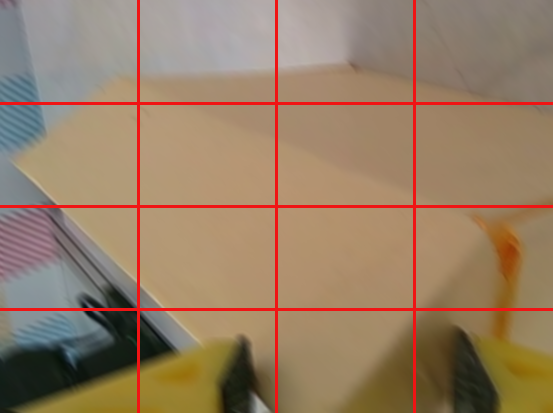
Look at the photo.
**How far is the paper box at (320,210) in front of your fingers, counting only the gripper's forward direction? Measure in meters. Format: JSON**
{"estimate_m": 0.034}

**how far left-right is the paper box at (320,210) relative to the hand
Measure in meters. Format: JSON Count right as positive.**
{"right_m": -0.006}

